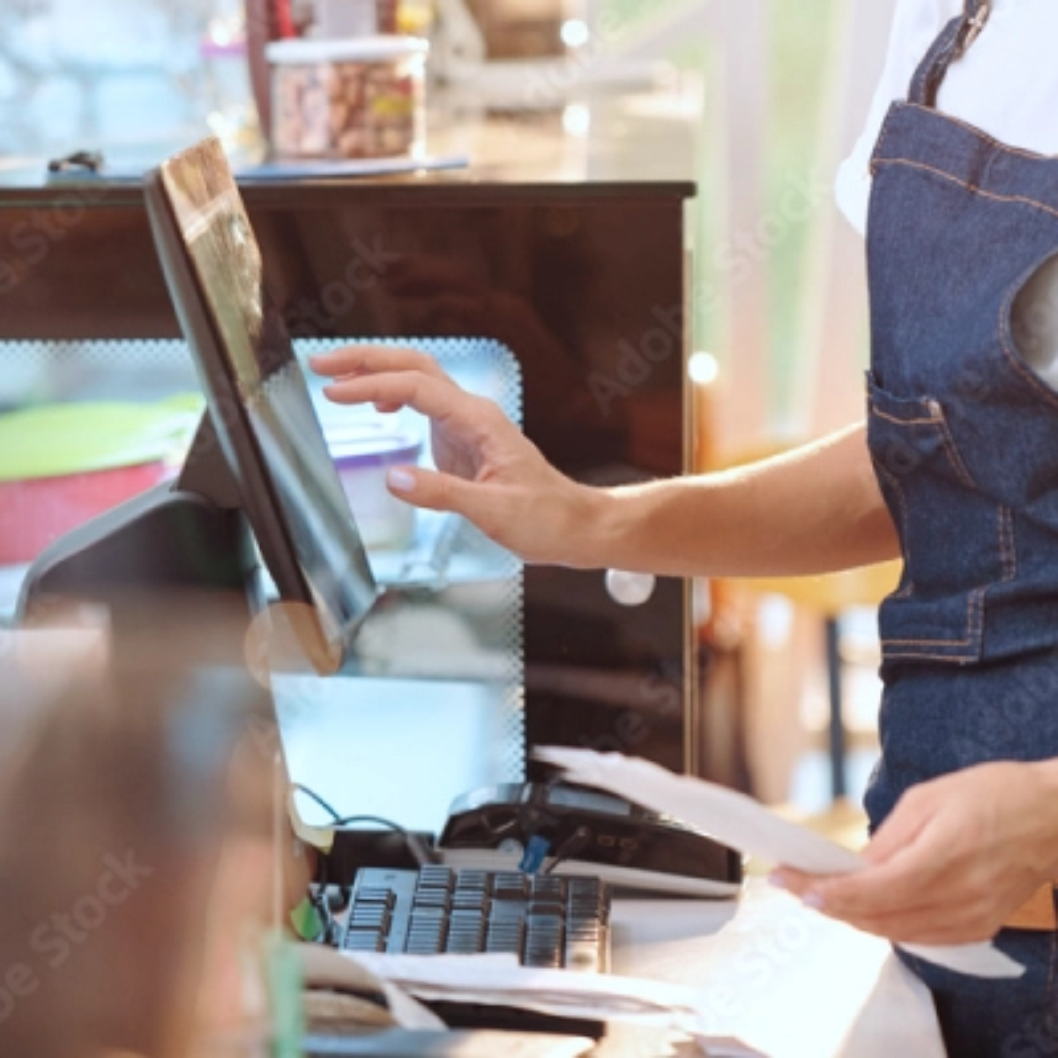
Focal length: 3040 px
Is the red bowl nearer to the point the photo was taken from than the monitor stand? No.
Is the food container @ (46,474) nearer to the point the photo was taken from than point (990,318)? No.
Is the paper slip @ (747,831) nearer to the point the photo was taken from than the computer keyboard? Yes.
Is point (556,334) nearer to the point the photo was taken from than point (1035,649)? No.
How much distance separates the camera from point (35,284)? About 2.51 m.
